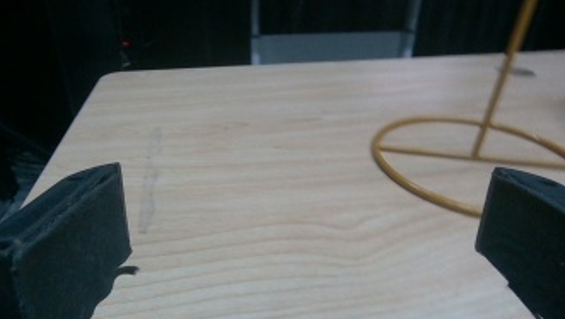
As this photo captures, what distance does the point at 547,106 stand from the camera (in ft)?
1.344

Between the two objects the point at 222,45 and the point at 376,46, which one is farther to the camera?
the point at 376,46

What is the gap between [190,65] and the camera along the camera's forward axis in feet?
5.694

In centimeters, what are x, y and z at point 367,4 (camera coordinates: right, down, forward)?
(44.2, -80.8, 195.8)

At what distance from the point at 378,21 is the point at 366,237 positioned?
201.2cm

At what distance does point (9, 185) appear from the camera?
1.145 meters

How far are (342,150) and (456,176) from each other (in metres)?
0.088

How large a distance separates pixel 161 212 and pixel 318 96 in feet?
0.807

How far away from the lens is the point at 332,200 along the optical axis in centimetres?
25.0

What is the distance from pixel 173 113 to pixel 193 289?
0.232 metres

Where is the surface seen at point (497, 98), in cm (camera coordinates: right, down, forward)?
(15.5, -4.4, 27.3)

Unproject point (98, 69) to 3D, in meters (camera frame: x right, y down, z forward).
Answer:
(-0.664, -0.326, 1.311)

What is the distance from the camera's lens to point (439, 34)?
2.325 meters

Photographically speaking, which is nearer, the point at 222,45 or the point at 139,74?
the point at 139,74

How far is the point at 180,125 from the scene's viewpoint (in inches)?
13.76

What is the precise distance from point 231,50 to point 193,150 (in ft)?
4.838

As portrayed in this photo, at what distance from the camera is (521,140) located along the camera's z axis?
335 mm

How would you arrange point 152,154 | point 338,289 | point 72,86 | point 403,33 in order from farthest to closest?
point 403,33 > point 72,86 > point 152,154 > point 338,289

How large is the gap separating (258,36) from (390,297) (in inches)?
64.28

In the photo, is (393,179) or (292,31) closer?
(393,179)

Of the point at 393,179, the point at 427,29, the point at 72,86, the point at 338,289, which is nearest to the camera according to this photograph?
the point at 338,289

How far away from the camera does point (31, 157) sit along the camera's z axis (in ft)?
3.977

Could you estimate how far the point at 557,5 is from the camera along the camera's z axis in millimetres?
1366
